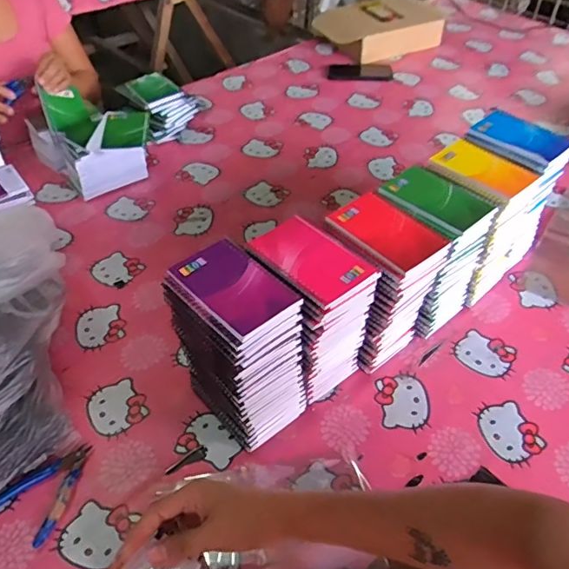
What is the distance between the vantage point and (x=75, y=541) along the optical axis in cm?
58.4

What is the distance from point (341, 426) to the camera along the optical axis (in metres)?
0.679

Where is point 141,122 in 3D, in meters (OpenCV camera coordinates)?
(-0.274, -0.310, 1.019)

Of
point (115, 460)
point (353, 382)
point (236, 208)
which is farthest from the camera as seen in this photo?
point (236, 208)

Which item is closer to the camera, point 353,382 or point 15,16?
point 353,382

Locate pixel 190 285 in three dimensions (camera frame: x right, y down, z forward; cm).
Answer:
(-10.0, 0.2, 55.7)

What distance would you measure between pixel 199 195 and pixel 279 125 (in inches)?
12.70

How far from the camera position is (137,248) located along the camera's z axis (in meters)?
0.944

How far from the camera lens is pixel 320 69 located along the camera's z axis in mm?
1451

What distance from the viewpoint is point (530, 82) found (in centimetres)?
147.3

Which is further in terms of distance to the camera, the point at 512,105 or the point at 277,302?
the point at 512,105

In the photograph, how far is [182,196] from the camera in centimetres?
105.0

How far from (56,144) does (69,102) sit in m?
0.121

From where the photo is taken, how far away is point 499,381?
2.405ft

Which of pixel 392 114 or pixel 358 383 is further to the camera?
pixel 392 114

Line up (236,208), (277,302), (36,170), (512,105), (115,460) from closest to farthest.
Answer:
1. (277,302)
2. (115,460)
3. (236,208)
4. (36,170)
5. (512,105)

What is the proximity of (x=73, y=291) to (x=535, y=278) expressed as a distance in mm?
789

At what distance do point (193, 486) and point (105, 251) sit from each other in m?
0.594

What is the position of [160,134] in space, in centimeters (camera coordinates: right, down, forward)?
(-27.8, -33.6, 119.2)

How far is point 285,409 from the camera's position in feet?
2.133

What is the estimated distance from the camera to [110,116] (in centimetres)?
104.2

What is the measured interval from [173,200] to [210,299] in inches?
21.80

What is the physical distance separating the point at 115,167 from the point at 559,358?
83.6cm
